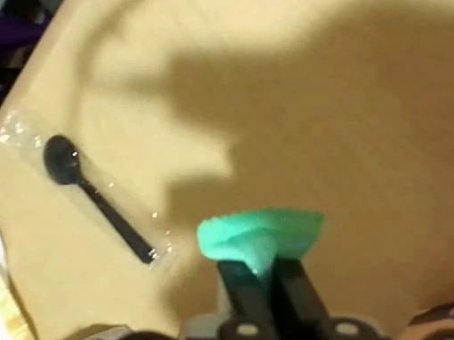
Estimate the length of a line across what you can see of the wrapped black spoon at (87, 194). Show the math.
Physical span ≈ 12.7 cm
Edges: (47, 142), (135, 256)
Span in pixels = √((135 − 47)² + (256 − 142)²) = 144 px
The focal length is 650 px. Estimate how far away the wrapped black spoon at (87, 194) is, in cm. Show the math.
Distance from the camera = focal length × physical span ÷ span in pixels = 650 × 12.7 ÷ 144 = 57.3 cm
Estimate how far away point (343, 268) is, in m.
0.443
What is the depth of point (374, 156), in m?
0.421
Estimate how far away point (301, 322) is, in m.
0.142
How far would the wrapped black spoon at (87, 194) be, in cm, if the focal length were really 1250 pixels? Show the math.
Distance from the camera = focal length × physical span ÷ span in pixels = 1250 × 12.7 ÷ 144 = 110.2 cm
